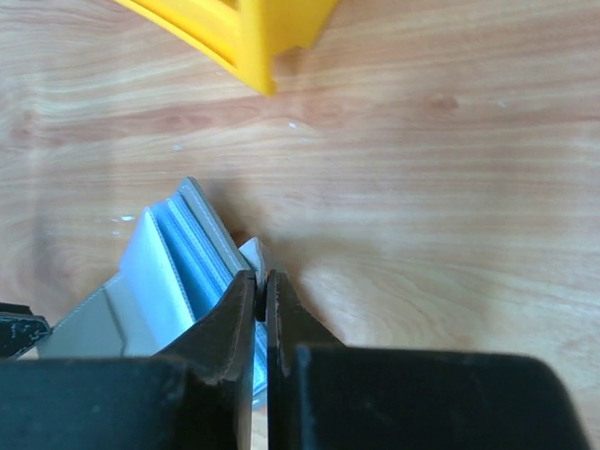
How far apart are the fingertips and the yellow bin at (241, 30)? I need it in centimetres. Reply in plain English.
Measured at the fingertips, my distance to the yellow bin at (241, 30) is 8.8 cm.
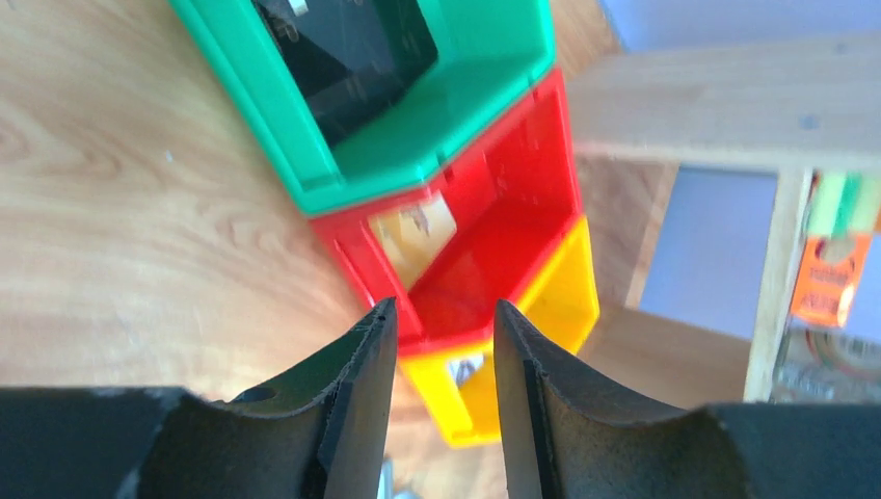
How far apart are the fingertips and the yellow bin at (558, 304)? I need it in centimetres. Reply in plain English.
Measured at the fingertips, my distance to the yellow bin at (558, 304) is 30.8 cm.
